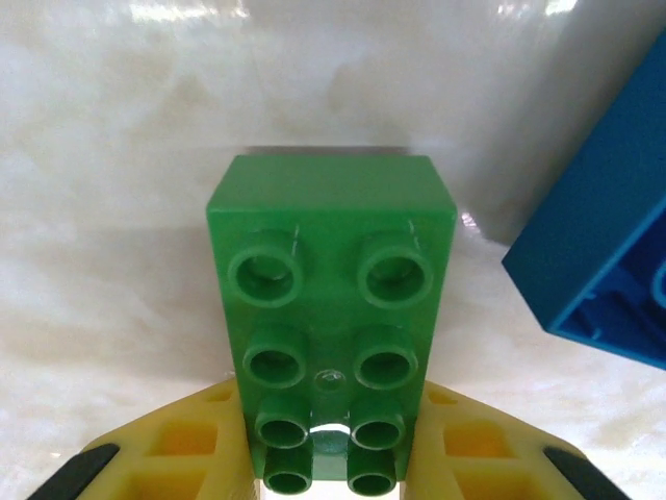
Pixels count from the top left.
From which side of the photo should a sideways-moving cover start so that the blue lego near x=597, y=277 stays visible longer than the green lego near x=330, y=313, left or right?
=> Left
From the camera's view, which side of the blue lego near x=597, y=277 should you push, left or right, to slide it away from the green lego near x=330, y=313?
=> Left
